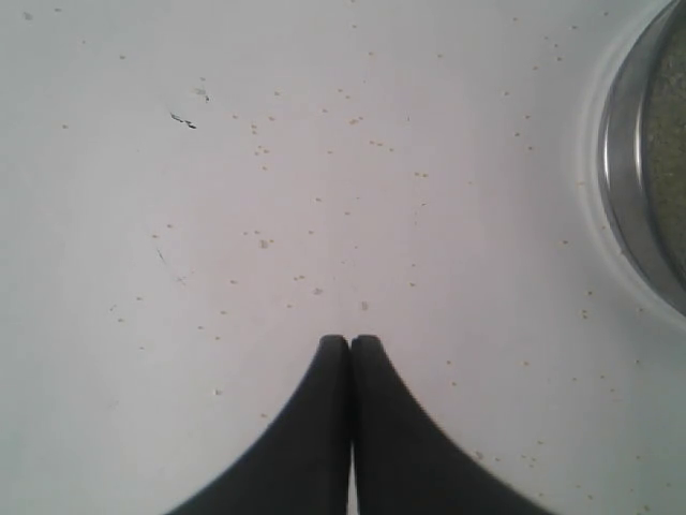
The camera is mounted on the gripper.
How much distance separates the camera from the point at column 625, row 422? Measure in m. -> 0.274 m.
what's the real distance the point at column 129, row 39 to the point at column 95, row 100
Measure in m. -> 0.035 m.
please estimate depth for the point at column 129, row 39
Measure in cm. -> 26.8 cm.
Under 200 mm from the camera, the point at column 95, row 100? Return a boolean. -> False
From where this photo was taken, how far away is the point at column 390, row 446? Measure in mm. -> 74 mm.
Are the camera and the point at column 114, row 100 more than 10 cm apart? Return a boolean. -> True
